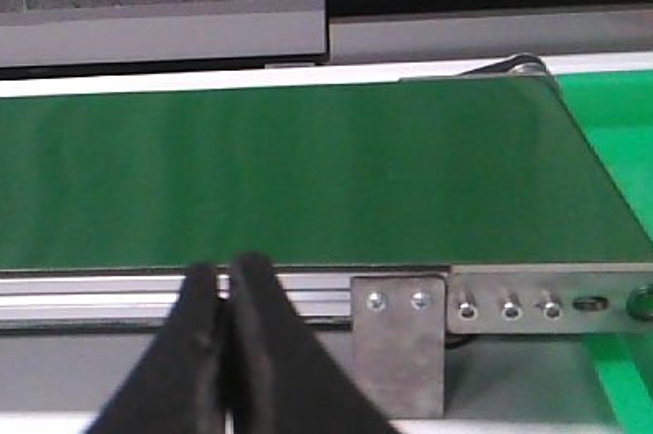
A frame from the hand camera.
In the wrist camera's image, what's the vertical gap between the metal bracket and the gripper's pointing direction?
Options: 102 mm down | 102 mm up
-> 102 mm down
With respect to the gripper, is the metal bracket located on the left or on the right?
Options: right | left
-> right
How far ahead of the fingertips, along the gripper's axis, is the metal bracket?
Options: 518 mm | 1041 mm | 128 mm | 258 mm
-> 128 mm
